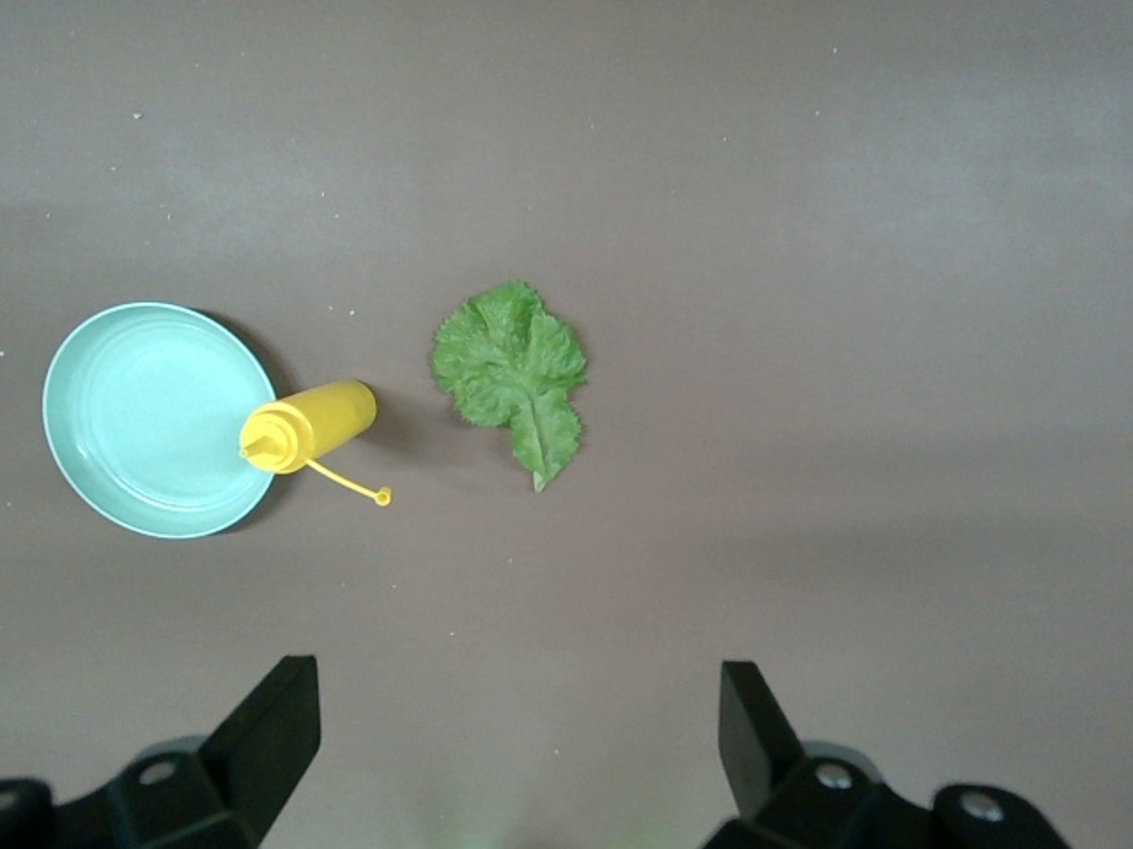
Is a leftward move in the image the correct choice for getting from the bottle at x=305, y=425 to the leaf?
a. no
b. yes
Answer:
a. no
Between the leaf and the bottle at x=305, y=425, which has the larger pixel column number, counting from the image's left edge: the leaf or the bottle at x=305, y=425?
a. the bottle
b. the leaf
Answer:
b. the leaf
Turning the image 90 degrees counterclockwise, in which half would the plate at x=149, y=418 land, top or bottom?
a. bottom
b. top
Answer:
a. bottom
